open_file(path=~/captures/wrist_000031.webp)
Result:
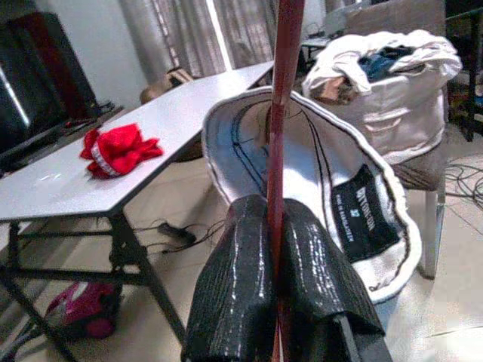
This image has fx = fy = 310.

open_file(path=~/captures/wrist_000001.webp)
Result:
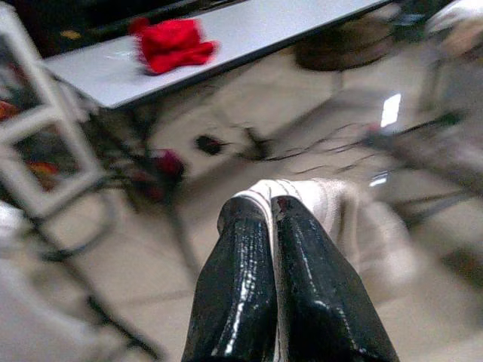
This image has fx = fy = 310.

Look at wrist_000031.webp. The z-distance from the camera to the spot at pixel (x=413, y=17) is 100.9 centimeters.
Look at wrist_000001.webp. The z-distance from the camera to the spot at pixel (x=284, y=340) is 6.2 centimeters.
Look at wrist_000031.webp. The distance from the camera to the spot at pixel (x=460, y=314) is 83.7 centimeters.
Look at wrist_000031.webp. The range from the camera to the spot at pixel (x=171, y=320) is 68.8 centimeters.
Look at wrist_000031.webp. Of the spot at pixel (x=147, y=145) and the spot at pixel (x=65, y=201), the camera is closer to the spot at pixel (x=65, y=201).
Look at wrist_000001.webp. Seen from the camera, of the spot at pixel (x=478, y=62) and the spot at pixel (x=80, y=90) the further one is the spot at pixel (x=80, y=90).
